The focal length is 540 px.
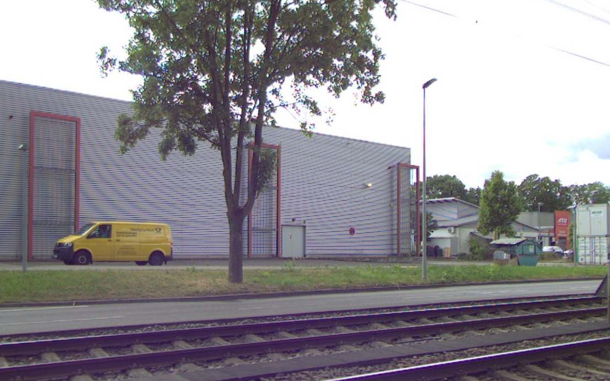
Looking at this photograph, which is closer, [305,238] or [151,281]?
[151,281]

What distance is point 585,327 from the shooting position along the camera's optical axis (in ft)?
31.7

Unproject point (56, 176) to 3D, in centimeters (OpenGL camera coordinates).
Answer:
(-1357, 82, -2828)

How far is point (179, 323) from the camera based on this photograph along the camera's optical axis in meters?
8.76

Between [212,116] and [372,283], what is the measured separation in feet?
28.4

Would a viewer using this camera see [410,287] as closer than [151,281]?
No

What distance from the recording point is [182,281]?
17.3 meters

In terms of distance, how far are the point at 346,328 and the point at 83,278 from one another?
36.1ft

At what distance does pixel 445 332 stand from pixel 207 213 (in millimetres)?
27067

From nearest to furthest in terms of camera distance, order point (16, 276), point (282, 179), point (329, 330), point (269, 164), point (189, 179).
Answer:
point (329, 330) → point (16, 276) → point (269, 164) → point (189, 179) → point (282, 179)

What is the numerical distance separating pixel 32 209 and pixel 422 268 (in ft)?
65.4

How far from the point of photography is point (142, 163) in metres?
31.9

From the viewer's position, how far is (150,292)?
15846 millimetres

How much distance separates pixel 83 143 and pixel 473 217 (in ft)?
189

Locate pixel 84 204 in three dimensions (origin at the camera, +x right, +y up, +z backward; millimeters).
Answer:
(-12370, -712, -29203)

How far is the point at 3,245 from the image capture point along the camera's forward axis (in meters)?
26.2

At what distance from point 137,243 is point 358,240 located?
2402cm

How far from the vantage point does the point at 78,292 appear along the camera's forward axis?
14889 millimetres

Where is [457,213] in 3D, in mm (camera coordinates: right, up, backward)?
(20841, -3240, -79869)

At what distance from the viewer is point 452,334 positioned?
27.4 feet

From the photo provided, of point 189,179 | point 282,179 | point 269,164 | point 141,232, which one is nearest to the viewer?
point 269,164

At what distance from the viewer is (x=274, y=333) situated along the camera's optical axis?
28.9 ft
